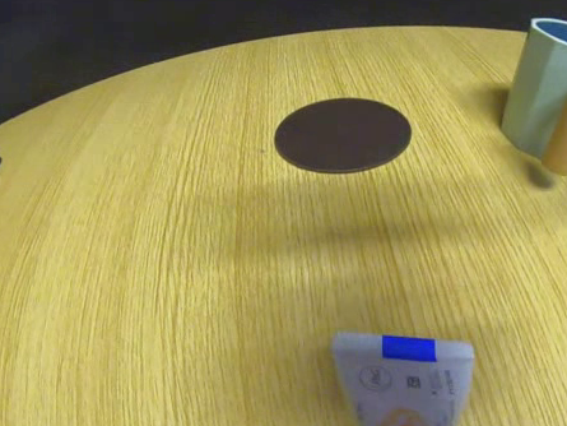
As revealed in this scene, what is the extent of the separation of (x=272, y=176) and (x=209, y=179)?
0.04 meters

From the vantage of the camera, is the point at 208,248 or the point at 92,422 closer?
the point at 92,422

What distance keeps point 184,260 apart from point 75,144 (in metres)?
0.23

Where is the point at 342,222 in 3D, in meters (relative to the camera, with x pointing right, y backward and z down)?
(0.033, -0.227, 0.006)

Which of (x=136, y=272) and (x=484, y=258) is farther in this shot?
(x=136, y=272)

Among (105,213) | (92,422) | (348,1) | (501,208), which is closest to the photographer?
(92,422)

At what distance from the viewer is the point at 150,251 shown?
9.48 inches

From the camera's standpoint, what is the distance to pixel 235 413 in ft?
0.53

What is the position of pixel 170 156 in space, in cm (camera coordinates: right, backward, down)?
(-8.8, -30.5, -5.2)

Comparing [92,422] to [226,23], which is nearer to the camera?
[92,422]

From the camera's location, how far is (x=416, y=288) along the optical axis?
18.9 centimetres

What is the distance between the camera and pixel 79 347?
0.673 ft

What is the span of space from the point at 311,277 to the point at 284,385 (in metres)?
0.06

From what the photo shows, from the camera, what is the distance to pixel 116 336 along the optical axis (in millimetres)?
205

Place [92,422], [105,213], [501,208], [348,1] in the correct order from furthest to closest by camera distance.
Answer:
[348,1]
[105,213]
[501,208]
[92,422]

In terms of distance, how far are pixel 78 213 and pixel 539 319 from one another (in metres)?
0.32

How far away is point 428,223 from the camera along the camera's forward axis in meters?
0.22

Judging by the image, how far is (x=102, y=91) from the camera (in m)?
0.44

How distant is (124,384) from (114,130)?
0.27 meters

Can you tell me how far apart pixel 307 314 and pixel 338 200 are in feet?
0.27

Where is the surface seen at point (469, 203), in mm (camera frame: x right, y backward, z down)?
(108, -223, -10)

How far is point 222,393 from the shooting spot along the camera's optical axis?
17.1 cm

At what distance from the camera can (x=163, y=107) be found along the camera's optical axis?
0.36 metres
